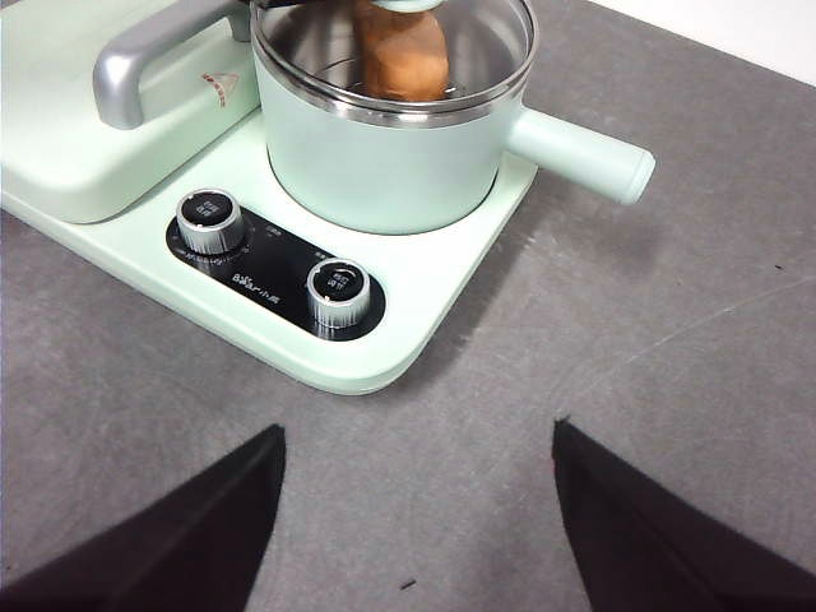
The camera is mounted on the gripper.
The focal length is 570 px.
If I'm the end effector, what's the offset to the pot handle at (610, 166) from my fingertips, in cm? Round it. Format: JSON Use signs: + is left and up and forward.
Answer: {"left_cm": -10, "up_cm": 3, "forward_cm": 21}
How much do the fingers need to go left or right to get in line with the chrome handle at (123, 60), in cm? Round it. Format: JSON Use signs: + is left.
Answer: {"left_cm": 15}
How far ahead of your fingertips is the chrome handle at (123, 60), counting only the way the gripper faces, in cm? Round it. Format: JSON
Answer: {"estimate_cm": 22}
